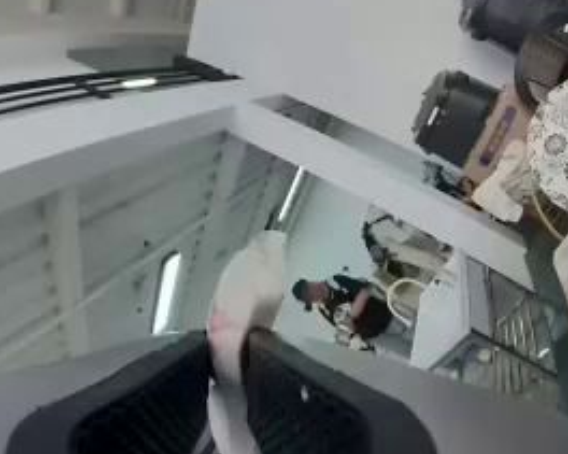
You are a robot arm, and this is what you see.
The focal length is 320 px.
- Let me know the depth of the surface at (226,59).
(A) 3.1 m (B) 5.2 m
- A
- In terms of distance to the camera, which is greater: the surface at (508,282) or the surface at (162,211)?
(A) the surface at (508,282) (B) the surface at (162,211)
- B
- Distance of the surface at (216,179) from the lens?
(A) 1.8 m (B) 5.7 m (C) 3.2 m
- C
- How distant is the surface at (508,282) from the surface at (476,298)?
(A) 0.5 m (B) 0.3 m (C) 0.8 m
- A
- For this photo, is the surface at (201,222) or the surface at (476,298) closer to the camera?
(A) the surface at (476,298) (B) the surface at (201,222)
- A
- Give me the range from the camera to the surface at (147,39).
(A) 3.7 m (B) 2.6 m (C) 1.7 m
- A
